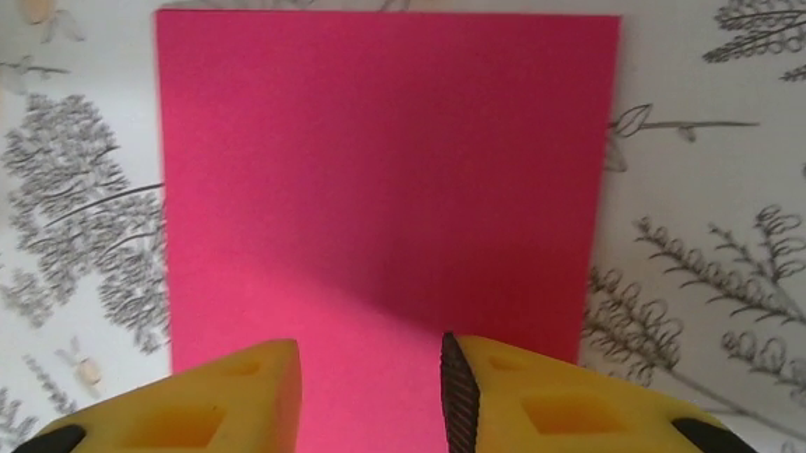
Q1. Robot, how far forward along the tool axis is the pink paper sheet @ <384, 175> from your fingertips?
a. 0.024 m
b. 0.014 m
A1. a

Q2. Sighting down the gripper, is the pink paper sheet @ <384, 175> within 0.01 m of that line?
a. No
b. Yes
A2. a

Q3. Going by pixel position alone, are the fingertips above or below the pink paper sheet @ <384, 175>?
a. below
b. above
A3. a

